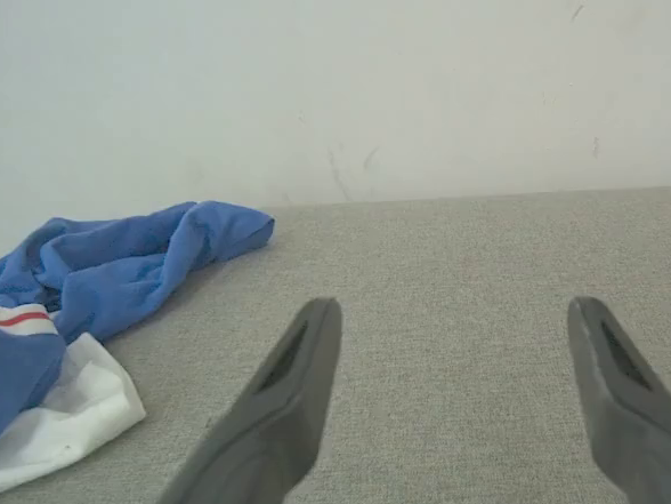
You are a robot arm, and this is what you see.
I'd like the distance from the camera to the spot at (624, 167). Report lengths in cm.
54.8 cm
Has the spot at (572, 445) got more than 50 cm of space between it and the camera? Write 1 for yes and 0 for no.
0
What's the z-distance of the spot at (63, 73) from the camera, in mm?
606 mm
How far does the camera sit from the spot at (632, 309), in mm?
292 mm
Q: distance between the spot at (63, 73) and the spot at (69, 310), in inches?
13.3 in
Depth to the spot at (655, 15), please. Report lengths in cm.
45.9 cm
